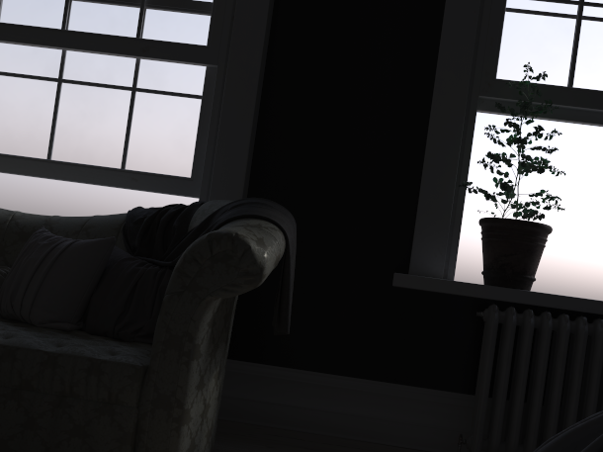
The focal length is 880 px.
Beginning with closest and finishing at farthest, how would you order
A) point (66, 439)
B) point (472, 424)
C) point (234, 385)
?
1. point (66, 439)
2. point (472, 424)
3. point (234, 385)

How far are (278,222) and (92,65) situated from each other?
2.03 metres

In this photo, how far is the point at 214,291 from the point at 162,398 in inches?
16.7

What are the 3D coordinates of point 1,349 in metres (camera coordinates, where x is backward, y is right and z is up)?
(-3.22, -1.10, -0.45)

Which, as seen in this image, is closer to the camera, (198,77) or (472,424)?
(472,424)

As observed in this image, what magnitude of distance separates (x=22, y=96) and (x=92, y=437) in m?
2.54

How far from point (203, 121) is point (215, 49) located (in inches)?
15.3

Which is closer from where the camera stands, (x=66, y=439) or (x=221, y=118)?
(x=66, y=439)

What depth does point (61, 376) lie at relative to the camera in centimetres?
317

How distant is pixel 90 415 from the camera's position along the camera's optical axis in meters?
3.14

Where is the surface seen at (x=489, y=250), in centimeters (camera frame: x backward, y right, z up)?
(-444, 96, -13)

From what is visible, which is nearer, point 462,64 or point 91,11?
point 462,64

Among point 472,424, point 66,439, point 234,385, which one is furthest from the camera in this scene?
point 234,385

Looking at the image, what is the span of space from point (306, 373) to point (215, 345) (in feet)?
4.69

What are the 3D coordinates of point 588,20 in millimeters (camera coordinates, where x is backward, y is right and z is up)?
(-4644, 1508, 1077)

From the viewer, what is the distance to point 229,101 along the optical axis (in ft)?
15.6

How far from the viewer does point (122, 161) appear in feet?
16.1

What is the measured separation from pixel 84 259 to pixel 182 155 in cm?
121

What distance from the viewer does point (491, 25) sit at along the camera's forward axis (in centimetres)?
467

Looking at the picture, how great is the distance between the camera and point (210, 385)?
340cm

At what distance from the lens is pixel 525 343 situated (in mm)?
4249

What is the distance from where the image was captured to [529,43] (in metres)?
4.67

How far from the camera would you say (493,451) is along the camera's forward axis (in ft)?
13.9
